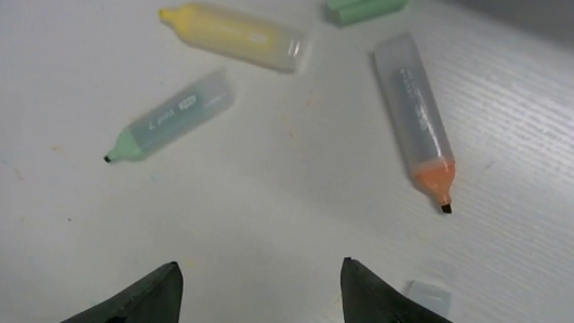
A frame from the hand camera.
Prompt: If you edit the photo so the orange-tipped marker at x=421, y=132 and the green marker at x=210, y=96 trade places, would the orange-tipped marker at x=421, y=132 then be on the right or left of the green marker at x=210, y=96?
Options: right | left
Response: left

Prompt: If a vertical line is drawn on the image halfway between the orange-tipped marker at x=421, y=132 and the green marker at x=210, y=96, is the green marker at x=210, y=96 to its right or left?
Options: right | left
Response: left

